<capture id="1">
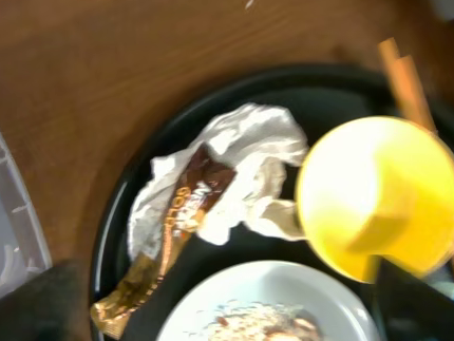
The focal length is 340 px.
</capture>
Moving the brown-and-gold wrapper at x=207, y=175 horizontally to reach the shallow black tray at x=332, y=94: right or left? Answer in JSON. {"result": "right"}
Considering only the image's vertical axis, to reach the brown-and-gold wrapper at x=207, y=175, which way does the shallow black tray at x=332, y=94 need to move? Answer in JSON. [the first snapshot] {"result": "down"}
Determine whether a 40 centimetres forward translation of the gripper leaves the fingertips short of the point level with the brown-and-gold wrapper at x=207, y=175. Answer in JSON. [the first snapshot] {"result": false}
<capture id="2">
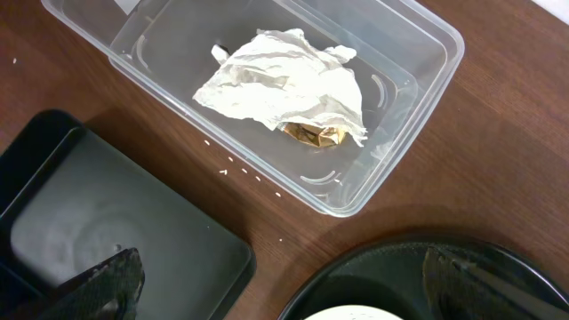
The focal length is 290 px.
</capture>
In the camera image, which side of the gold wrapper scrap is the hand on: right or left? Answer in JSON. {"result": "left"}
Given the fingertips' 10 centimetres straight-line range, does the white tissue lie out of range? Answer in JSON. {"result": true}
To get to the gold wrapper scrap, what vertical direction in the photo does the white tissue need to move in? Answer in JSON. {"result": "down"}
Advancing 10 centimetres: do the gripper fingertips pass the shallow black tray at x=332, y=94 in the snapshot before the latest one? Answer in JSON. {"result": false}
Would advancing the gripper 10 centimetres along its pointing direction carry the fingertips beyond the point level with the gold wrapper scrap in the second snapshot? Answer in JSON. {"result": false}
